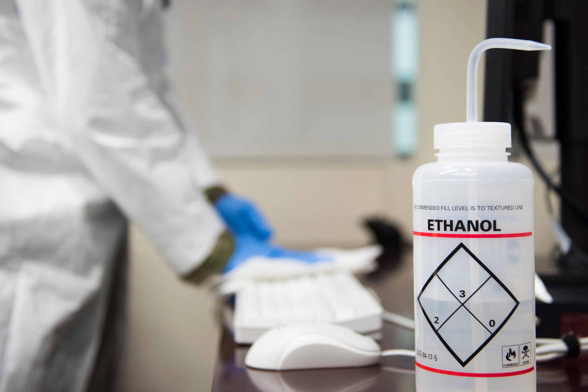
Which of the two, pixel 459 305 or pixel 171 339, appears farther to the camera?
pixel 171 339

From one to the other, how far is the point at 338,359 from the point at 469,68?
0.80 feet

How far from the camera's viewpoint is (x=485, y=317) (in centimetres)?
25

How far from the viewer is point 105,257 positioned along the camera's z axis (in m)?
0.62

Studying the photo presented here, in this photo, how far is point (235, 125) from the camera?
172 cm

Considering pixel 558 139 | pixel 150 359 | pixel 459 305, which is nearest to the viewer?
pixel 459 305

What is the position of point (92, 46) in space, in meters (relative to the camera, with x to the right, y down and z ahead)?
(-0.29, -0.22, 0.60)

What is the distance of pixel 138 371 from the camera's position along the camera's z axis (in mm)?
816

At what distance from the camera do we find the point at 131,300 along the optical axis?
116 centimetres

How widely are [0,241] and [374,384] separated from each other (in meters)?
0.48

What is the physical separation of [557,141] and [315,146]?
1.20 meters

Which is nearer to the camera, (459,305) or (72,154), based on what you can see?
(459,305)

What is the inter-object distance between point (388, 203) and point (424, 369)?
151cm

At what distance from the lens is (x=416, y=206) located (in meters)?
0.28

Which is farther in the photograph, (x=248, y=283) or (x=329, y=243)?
(x=329, y=243)

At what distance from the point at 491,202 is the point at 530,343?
95mm

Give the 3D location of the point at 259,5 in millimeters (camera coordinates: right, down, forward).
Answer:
(-141, -786, 1693)

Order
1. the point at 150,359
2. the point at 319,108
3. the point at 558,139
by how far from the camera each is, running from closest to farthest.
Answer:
the point at 558,139 → the point at 150,359 → the point at 319,108

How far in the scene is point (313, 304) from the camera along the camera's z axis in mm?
505

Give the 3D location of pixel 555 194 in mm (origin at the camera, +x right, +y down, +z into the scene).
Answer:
(358, -2, 562)

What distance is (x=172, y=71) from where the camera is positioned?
1682mm

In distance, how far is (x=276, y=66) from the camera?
5.62 ft

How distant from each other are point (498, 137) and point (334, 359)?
21cm
